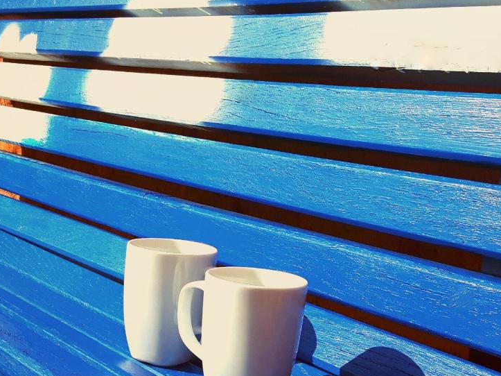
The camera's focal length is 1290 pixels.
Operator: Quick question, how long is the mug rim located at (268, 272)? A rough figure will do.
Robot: 0.08 m.
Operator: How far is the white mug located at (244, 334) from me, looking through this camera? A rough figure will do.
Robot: 0.95 m.
